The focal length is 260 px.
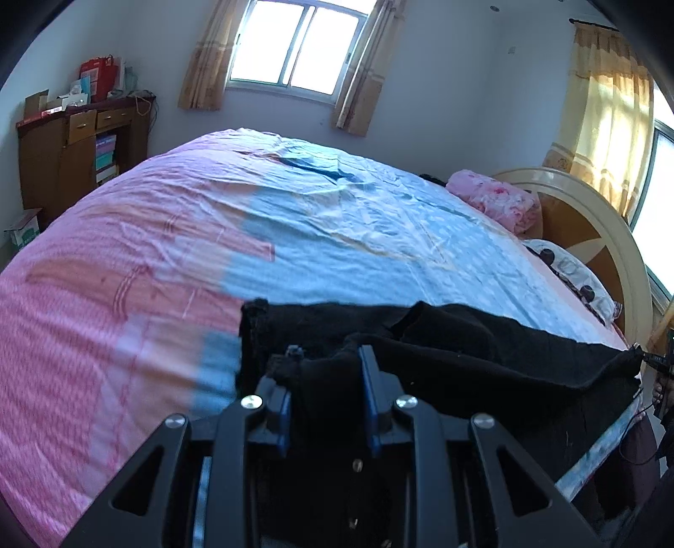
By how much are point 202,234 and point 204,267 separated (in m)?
0.059

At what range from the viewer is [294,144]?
1057mm

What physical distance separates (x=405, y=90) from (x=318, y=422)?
2.528 m

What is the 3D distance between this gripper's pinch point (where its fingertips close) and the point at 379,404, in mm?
57

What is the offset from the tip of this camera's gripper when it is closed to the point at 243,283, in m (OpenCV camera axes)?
(-0.086, -0.040, 0.117)

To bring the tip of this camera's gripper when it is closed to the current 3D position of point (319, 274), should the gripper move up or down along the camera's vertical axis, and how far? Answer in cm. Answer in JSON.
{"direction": "up", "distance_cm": 5.1}

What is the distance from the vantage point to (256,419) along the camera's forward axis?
7.2 cm

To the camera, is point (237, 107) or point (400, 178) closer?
point (400, 178)

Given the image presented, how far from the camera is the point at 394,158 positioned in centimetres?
212.7

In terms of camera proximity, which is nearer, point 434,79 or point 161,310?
point 161,310

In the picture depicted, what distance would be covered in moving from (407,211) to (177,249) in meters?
0.569

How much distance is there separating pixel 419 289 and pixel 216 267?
0.268m

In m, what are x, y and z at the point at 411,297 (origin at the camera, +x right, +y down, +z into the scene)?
(0.110, 0.012, 0.333)

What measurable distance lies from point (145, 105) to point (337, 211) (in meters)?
2.126

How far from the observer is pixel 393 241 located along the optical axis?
45.8 cm

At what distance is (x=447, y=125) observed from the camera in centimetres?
193.6

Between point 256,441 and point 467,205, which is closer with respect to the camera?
point 256,441

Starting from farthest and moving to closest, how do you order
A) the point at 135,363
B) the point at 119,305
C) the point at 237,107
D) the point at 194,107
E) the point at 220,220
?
1. the point at 237,107
2. the point at 194,107
3. the point at 220,220
4. the point at 119,305
5. the point at 135,363

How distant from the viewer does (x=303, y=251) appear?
0.337m

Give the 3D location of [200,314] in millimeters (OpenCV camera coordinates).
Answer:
(-109, 22, 198)

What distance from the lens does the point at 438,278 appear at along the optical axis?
0.405 m

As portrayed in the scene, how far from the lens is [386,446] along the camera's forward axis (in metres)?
0.063

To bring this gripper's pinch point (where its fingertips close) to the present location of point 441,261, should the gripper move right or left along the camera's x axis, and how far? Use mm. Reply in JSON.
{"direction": "right", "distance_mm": 217}

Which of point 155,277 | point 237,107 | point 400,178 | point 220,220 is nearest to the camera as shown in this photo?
point 155,277

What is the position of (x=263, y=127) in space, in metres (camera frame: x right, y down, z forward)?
(-0.557, -1.365, 1.821)

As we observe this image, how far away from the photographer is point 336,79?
5.565ft

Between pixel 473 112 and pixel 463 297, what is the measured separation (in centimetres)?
257.0
